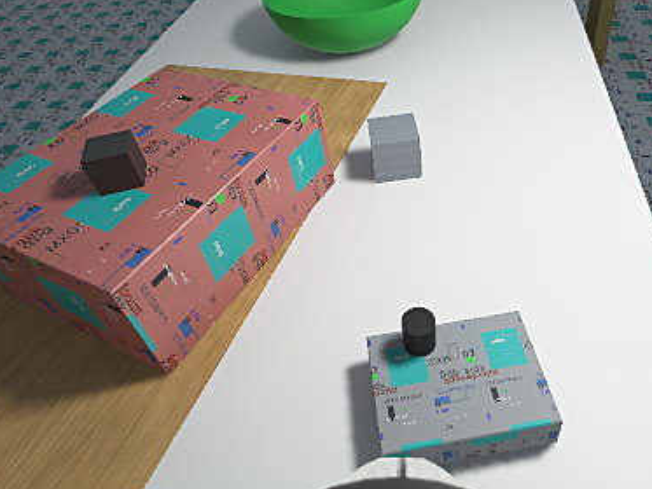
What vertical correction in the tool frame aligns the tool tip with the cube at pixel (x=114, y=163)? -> Should be 0.095 m up.
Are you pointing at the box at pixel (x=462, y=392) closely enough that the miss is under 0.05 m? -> Yes.
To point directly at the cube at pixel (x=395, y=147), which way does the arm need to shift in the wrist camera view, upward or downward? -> The gripper should go up.
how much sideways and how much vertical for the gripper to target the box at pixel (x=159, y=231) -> Slide 0.137 m left and 0.056 m up.
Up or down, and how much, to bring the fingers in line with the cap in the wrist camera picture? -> 0.005 m up relative to the gripper axis.
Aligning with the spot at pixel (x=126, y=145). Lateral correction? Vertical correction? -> About 0.166 m left and 0.105 m up.
